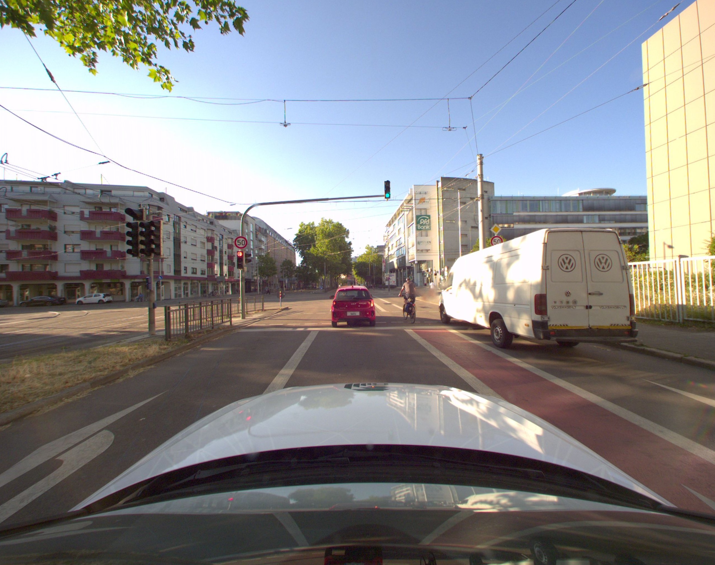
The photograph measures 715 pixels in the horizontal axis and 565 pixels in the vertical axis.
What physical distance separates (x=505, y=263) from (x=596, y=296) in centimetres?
177

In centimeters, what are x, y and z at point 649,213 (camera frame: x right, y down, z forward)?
(2565, -594, 2301)

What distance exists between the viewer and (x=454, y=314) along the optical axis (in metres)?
9.32

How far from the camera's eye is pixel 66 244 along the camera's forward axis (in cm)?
3967

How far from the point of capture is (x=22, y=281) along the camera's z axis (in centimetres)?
3875

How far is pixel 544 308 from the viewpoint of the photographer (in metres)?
4.90

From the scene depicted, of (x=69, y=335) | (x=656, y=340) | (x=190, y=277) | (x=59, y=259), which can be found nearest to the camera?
(x=656, y=340)

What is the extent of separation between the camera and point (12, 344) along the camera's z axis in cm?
898

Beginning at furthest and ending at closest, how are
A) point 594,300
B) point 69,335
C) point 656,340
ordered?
point 69,335
point 656,340
point 594,300

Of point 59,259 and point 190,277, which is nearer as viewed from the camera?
point 59,259

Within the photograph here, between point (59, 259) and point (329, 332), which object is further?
point (59, 259)

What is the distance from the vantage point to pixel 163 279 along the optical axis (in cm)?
4409

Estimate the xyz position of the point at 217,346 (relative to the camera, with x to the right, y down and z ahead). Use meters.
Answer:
(-3.58, 1.62, 6.98)

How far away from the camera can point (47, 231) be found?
3798 centimetres

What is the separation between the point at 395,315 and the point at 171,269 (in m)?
47.2

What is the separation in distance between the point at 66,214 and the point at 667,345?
61430 millimetres

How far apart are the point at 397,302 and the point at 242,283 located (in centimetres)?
6623

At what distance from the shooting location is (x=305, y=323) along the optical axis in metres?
10.8

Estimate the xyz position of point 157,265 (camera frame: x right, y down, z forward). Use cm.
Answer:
(-3027, -261, 4167)

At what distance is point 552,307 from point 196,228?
6177 cm

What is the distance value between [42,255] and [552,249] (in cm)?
5691

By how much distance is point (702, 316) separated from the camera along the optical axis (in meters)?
7.31

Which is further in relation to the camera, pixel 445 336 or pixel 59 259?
pixel 59 259
